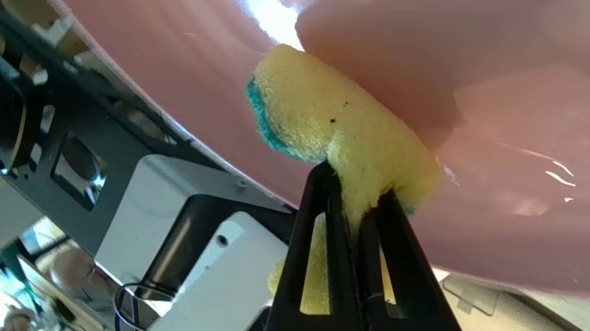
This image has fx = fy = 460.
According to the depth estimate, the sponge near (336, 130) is 12.4 cm from the camera.
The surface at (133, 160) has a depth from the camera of 38.1 cm.
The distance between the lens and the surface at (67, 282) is 144.6 cm.
